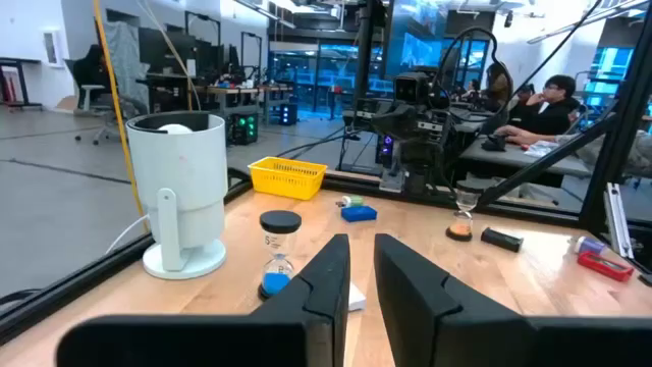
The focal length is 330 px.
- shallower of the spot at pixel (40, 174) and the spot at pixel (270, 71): the spot at pixel (40, 174)
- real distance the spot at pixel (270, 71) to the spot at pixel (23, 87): 3.37 metres
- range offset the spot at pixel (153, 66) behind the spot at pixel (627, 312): 3.03 metres
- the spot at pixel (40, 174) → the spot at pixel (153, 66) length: 1.50 metres
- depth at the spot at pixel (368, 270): 0.45 metres
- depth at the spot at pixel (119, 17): 3.99 metres
